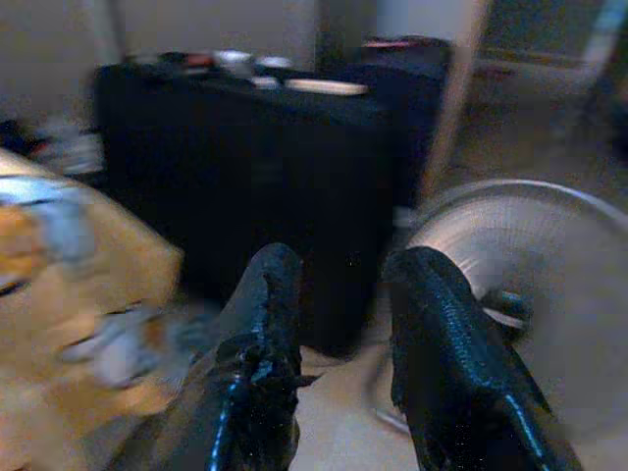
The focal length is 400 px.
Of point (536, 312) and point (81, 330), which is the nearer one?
point (81, 330)

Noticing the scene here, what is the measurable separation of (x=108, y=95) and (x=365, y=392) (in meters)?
0.87

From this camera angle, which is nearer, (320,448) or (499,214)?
(499,214)

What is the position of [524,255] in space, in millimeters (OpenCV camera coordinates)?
(347, 38, 653)

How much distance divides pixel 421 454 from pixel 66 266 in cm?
55.5

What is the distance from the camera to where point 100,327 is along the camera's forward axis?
55.5cm

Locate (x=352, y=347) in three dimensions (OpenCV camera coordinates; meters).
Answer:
(0.092, 0.272, 0.938)

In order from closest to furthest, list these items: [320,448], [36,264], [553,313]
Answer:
[36,264]
[553,313]
[320,448]

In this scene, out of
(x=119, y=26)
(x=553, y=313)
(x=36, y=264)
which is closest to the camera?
(x=36, y=264)

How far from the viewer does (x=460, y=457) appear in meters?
0.06

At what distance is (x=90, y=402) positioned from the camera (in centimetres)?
57.1

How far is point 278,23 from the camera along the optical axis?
3.023ft

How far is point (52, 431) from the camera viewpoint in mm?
496

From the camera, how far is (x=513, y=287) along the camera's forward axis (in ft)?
2.16

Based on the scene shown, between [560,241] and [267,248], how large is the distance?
66.6 cm

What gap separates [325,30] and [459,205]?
548 mm

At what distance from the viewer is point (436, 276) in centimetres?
8.1

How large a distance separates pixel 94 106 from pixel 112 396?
2.093ft

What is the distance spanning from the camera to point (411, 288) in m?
0.08

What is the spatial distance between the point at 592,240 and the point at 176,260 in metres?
0.69

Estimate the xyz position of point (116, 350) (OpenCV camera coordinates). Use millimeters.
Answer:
(-288, 173, 579)

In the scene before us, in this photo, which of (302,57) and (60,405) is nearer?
(60,405)

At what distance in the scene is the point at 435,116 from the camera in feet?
2.71
